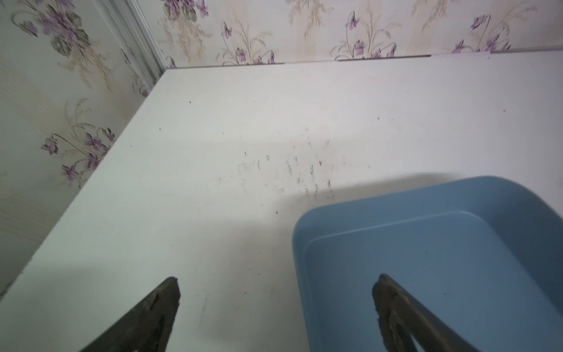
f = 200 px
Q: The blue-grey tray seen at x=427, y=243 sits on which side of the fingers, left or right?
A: Right for the blue-grey tray seen at x=427, y=243.
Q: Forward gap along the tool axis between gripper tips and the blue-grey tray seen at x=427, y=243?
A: 2.5 in or so.
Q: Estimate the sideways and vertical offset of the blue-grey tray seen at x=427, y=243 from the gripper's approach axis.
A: It's 5.0 in to the right and 1.5 in down in the gripper's frame.
